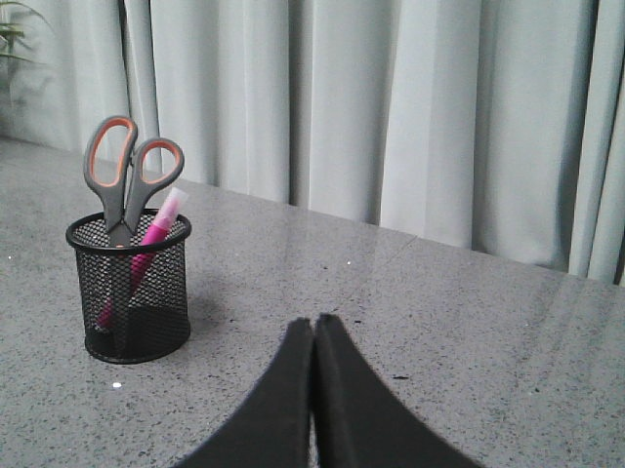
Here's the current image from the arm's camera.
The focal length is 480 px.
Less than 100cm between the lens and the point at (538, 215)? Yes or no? yes
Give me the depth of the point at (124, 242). around 39.1cm
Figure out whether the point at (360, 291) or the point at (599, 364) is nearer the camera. the point at (599, 364)
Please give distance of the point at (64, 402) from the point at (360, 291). around 28.5cm
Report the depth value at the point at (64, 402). around 32.3cm
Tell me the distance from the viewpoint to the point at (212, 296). around 46.8cm
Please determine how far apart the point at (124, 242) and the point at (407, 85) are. around 39.9cm
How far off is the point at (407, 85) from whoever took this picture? around 61.1cm
